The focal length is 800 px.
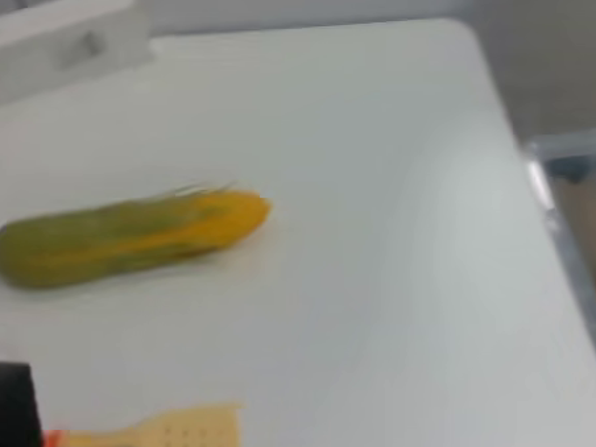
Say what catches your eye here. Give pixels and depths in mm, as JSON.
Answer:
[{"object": "spatula", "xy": [166, 441], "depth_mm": 508}, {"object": "corn", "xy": [120, 235], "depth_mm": 555}]

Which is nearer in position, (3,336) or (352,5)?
(3,336)

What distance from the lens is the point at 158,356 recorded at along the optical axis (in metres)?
0.545

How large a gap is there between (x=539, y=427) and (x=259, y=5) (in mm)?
435

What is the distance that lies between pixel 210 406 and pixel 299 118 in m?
0.268

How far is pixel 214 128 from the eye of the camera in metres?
0.673

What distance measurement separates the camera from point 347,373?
1.767 feet

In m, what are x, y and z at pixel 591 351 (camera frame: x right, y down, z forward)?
(0.204, 0.089, 0.550)

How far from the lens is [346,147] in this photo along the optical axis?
663mm

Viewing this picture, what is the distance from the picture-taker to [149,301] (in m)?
0.571

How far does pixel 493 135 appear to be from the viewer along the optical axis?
67.4cm

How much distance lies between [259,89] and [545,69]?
0.362 m

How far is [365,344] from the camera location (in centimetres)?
55.2

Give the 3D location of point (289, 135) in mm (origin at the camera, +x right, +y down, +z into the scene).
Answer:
(-7, -74, 670)

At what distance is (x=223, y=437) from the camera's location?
510mm

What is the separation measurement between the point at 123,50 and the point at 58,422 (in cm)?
31.4

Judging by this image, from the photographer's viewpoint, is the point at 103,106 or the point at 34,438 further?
the point at 103,106

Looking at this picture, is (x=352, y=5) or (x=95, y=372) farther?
(x=352, y=5)
